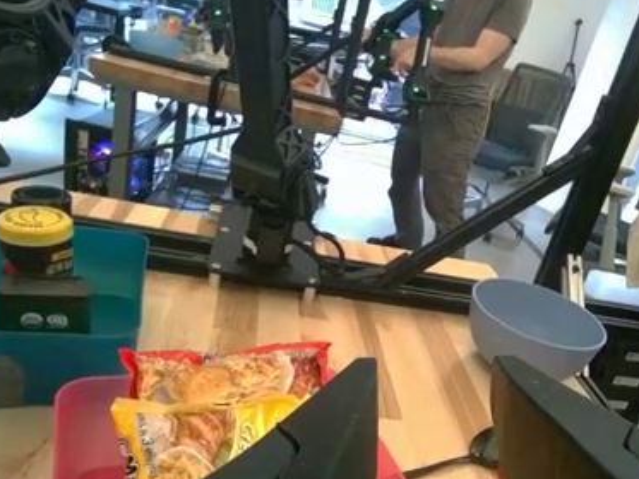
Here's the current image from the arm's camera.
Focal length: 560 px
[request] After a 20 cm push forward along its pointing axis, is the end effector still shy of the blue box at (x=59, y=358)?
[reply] yep
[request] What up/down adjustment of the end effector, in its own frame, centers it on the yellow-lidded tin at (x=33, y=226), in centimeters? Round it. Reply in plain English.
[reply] The gripper should go 4 cm down.
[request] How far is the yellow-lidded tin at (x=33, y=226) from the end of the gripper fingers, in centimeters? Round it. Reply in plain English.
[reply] Estimated at 42 cm.
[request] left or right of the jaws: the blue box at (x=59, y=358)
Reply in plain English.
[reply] It's left for the blue box at (x=59, y=358).
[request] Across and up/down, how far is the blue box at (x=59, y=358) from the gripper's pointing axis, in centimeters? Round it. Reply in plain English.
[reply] Move the gripper 24 cm left and 12 cm down.
